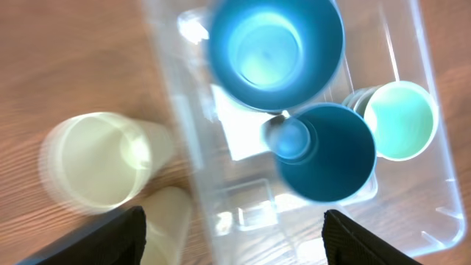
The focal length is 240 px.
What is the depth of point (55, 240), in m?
0.395
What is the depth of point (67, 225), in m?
0.393
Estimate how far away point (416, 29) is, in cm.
38.3
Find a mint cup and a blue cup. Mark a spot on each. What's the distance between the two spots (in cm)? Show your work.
Mint cup: pixel (401, 111), depth ~ 27.5 cm
Blue cup: pixel (277, 41), depth ~ 34.8 cm
Offset in the image plane ~ 17.1 cm
Depth offset = 34.8 - 27.5 = 7.3 cm
Distance = sqrt(offset in the image plane**2 + depth offset**2) = sqrt(17.1**2 + 7.3**2) = 18.6 cm
